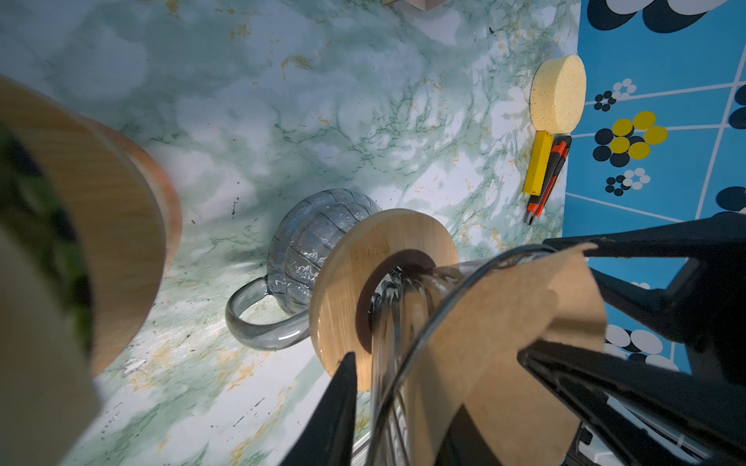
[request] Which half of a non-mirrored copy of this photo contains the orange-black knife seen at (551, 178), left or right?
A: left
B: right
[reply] B: right
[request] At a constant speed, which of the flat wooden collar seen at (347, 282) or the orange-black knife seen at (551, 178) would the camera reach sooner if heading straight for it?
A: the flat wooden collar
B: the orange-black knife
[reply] A: the flat wooden collar
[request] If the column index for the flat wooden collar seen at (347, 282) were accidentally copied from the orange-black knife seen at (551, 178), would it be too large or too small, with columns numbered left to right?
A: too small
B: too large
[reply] B: too large
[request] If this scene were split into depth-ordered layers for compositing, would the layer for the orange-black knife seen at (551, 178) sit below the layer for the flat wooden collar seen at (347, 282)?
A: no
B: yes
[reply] B: yes
